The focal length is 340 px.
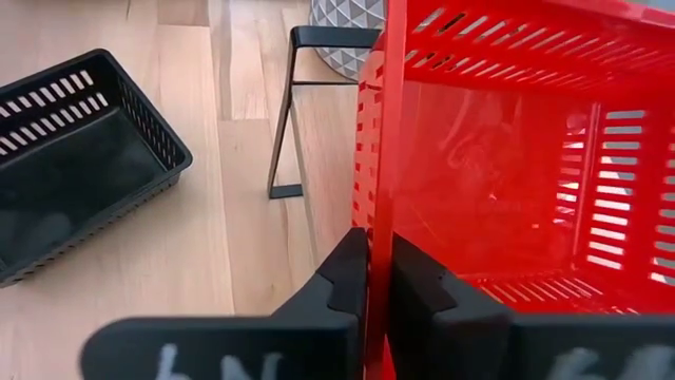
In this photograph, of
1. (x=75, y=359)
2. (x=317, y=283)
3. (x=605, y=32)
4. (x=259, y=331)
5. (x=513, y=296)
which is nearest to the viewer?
(x=259, y=331)

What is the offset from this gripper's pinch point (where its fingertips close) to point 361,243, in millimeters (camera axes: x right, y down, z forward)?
(-4, -5, -19)

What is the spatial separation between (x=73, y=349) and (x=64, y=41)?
26.0cm

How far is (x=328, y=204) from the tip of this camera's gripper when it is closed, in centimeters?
5.3

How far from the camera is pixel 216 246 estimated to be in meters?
0.278

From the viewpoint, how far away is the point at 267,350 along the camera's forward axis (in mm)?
35

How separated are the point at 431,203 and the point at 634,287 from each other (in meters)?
0.123

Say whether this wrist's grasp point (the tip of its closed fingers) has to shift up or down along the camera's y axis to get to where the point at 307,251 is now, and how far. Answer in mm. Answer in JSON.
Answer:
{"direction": "down", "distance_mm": 33}

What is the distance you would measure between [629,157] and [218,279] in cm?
28.9

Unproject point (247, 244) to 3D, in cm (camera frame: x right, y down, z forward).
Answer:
(-7.6, 4.4, 28.5)

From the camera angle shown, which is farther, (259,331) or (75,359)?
(75,359)

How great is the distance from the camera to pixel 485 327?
1.69 inches

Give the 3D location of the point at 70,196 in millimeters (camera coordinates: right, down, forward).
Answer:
(-206, 4, 260)

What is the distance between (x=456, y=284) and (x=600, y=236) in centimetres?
19.2

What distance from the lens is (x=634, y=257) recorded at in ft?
0.634

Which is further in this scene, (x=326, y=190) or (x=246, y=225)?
(x=246, y=225)

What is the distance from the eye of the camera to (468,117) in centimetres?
18.8

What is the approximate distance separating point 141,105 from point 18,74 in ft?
0.424

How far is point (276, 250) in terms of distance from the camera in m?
0.290

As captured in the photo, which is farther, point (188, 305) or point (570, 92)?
point (188, 305)

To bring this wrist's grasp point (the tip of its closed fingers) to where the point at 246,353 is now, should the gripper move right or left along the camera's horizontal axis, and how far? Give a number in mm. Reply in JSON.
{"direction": "left", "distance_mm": 20}

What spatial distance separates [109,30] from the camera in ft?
1.038

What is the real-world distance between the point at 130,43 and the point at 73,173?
0.444 feet

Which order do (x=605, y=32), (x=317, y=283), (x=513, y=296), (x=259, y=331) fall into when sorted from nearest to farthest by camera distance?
(x=259, y=331) → (x=317, y=283) → (x=605, y=32) → (x=513, y=296)

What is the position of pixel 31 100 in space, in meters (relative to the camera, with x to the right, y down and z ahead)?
(-0.215, -0.063, 0.237)

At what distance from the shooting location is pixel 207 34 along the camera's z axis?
34.2 cm

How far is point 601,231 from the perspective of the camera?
8.09 inches
